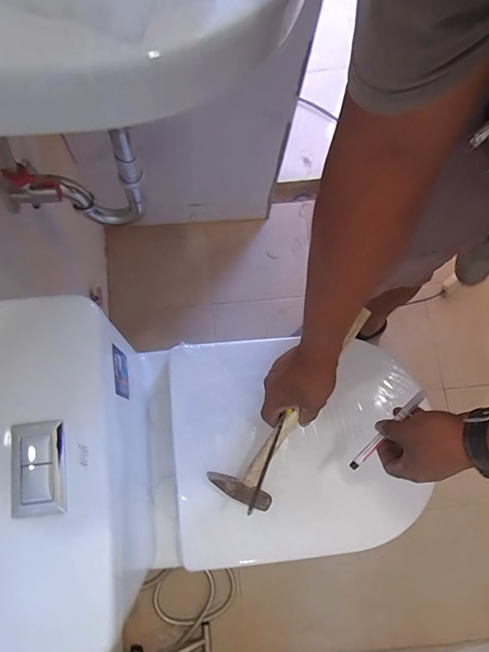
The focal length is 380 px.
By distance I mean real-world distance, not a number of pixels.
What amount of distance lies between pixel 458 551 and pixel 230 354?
90.7 cm

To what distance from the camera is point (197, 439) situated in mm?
576

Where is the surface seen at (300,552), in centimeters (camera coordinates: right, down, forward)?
(8.1, 33.1, 53.1)

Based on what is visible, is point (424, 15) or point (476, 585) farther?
point (476, 585)

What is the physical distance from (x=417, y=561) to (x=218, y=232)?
1.06 metres

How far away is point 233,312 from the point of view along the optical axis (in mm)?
1081

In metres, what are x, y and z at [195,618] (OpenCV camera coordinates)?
(-0.115, 0.691, 0.827)

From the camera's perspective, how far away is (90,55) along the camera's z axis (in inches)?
9.53

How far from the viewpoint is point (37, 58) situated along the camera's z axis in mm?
235

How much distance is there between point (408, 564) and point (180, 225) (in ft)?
3.68

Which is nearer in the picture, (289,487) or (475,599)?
(289,487)

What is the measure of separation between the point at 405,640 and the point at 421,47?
1137mm

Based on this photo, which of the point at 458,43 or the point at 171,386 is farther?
the point at 171,386

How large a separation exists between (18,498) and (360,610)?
0.95 metres

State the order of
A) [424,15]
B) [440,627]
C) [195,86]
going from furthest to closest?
1. [440,627]
2. [195,86]
3. [424,15]

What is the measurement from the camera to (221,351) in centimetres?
61.4

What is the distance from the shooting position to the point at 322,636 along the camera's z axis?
85.4cm

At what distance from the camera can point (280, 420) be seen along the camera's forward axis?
507 millimetres

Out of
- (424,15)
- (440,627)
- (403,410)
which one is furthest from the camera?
(440,627)

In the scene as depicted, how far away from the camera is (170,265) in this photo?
3.737 feet

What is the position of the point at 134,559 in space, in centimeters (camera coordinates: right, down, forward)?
(-16.8, 35.5, 53.5)

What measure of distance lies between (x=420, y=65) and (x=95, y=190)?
22.32 inches

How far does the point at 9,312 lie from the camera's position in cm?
36.7
